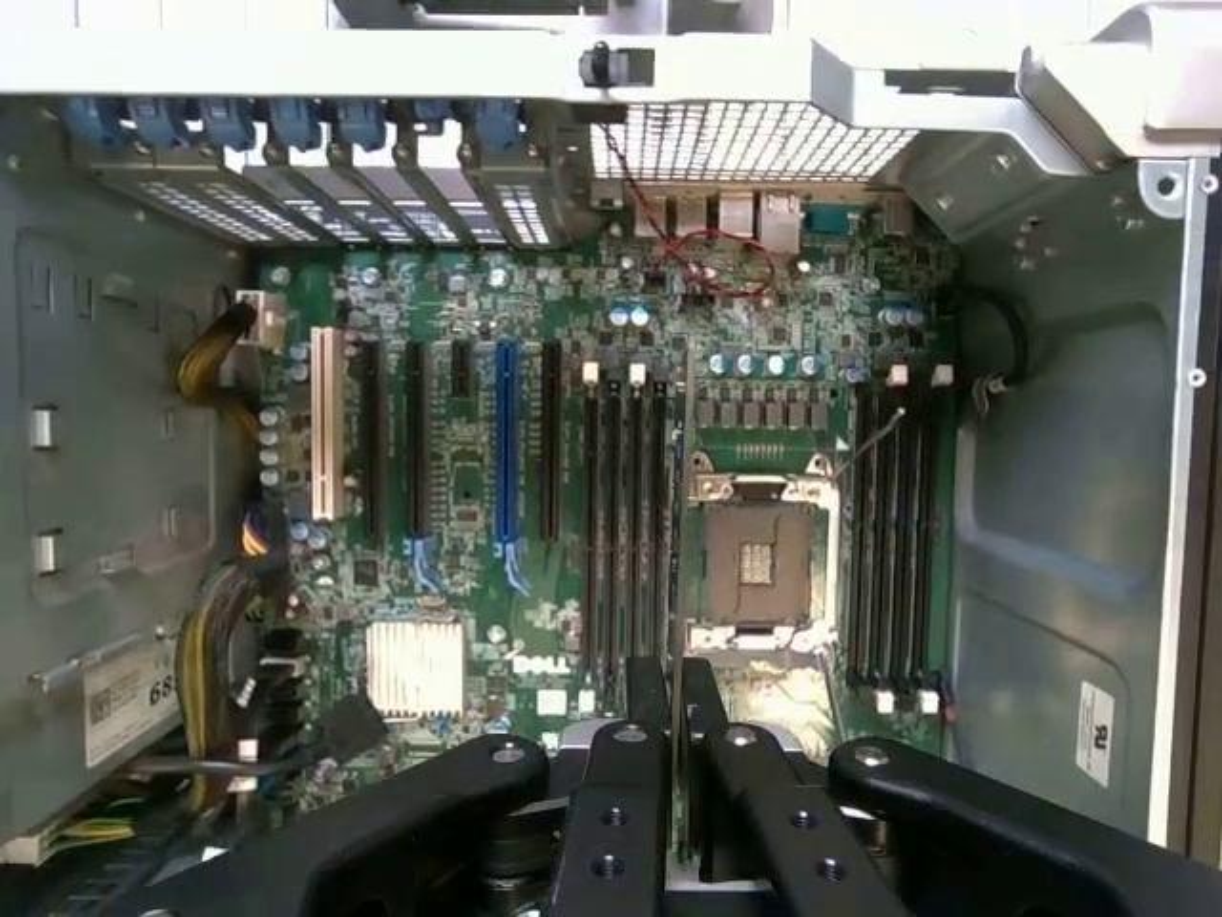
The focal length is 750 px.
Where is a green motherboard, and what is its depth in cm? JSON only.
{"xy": [596, 463], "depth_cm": 34.5}
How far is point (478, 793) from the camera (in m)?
0.094
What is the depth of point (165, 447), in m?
0.288
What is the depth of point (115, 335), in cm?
25.9
